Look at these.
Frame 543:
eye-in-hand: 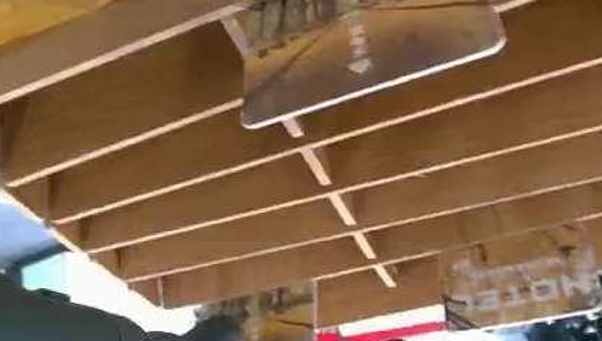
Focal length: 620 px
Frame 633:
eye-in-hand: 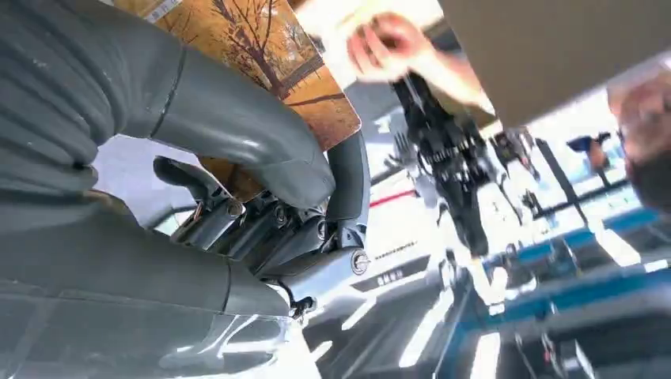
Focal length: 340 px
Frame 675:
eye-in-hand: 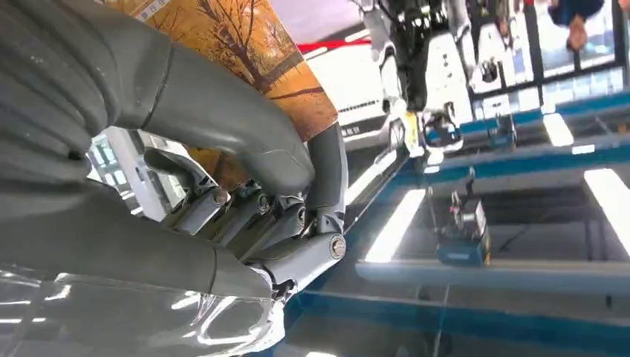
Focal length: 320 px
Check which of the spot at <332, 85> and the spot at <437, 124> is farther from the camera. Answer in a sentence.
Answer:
As for the spot at <332, 85> and the spot at <437, 124>, the farther away is the spot at <332, 85>.
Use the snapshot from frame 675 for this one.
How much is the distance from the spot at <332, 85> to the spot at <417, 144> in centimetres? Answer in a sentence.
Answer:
The spot at <332, 85> and the spot at <417, 144> sit about 616.2 cm from each other.
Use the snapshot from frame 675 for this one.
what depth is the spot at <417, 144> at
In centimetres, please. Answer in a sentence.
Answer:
The range from the camera to the spot at <417, 144> is 194.5 cm.
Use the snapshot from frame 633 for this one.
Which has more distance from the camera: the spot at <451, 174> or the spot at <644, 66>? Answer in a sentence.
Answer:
Comparing the spot at <644, 66> with the spot at <451, 174>, the object at greater depth is the spot at <451, 174>.
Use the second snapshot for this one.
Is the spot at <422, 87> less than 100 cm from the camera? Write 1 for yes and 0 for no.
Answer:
0
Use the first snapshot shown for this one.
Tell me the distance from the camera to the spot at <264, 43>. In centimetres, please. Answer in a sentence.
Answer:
The spot at <264, 43> has a depth from the camera of 13.9 cm.
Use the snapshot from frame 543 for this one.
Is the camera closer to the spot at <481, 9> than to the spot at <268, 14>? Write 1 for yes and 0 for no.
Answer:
1
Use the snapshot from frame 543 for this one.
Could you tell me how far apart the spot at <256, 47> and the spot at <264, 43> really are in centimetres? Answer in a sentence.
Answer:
The distance separating the spot at <256, 47> and the spot at <264, 43> is roughly 0.2 cm.
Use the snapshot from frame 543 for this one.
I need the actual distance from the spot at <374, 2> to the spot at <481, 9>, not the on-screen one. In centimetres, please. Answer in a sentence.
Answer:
Measured in 3D, the distance from the spot at <374, 2> to the spot at <481, 9> is 2.4 cm.
